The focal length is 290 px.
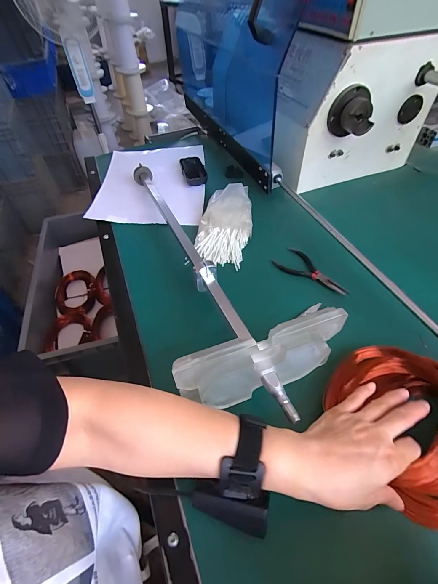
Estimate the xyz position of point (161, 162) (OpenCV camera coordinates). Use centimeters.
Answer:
(-16.7, -37.6, 84.4)

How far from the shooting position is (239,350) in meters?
0.294

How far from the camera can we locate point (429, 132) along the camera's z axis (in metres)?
0.824

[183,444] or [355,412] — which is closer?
[183,444]

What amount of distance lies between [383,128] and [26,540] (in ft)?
2.755

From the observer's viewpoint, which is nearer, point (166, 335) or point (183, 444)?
point (183, 444)

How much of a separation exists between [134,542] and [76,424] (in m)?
0.200

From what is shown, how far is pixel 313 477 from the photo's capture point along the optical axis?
246 mm

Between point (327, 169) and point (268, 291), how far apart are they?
0.360 meters

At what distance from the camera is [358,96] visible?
21.81 inches

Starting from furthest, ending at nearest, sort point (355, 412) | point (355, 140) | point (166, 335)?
point (355, 140)
point (166, 335)
point (355, 412)

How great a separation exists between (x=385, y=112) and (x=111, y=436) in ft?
2.519

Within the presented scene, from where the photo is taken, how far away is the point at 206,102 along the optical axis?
2.487 meters

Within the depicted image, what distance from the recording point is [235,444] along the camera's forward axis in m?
0.249

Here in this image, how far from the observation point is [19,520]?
0.178 meters

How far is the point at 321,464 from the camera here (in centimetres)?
25.3

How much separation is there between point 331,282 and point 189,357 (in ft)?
0.999

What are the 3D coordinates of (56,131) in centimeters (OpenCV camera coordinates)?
(-111.1, -109.9, 198.0)

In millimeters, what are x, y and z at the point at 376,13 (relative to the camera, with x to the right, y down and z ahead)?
(261, -461, 484)

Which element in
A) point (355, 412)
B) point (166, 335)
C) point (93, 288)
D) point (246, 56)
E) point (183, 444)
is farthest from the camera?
point (93, 288)

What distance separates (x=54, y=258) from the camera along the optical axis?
1100 millimetres

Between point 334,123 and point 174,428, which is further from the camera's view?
point 334,123

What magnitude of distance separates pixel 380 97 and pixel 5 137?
1.757 metres
